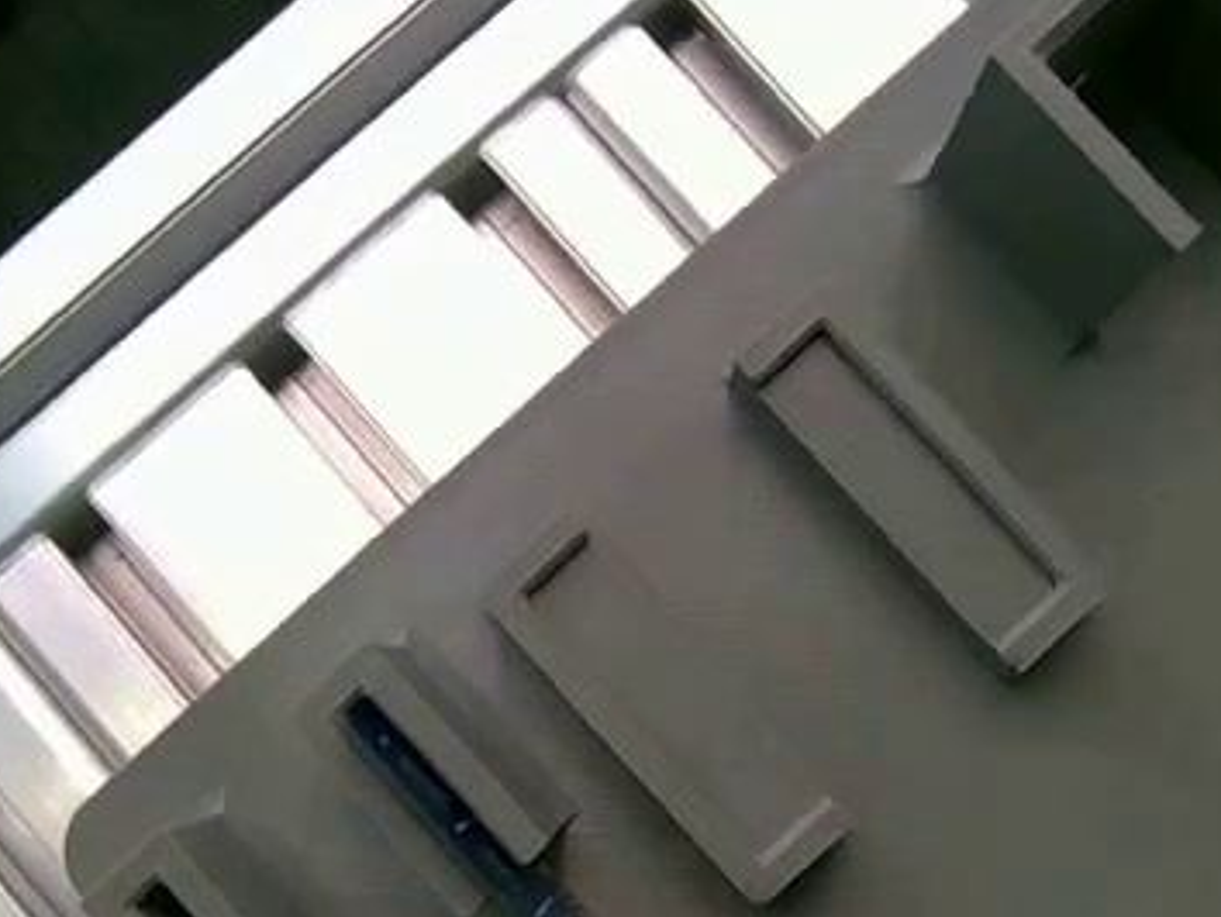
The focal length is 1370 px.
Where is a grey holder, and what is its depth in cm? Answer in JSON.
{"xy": [881, 439], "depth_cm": 18.8}
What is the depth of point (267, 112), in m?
0.208
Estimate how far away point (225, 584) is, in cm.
20.6
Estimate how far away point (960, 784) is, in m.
0.195
